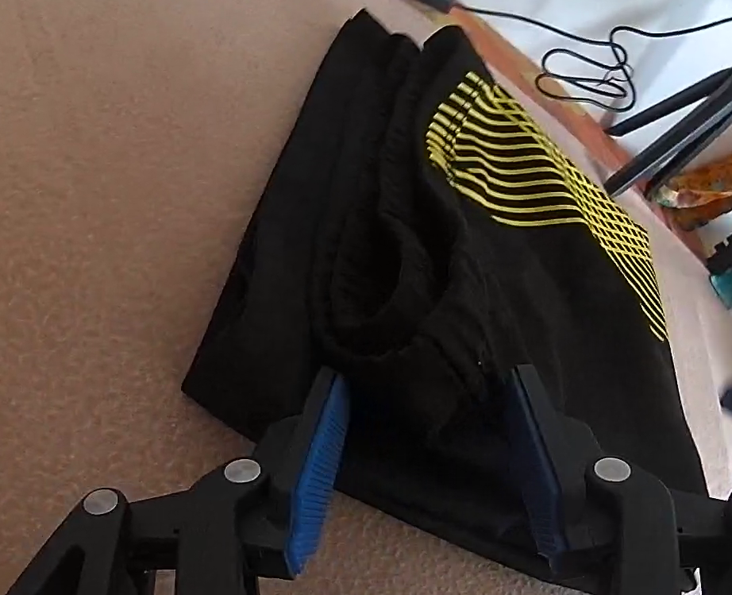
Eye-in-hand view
distance camera to the point at (639, 498): 6 cm
camera-nearest of the point at (351, 468) and the point at (662, 138): the point at (351, 468)
est. distance the point at (662, 138) to the point at (361, 516): 35 cm
measured depth of the point at (91, 20): 13 cm
camera-to-point at (343, 322) distance: 13 cm
sensor-to-point at (361, 516) distance: 12 cm
distance from the point at (91, 20) to the point at (719, 298): 58 cm
the point at (719, 298) camera range: 43 cm
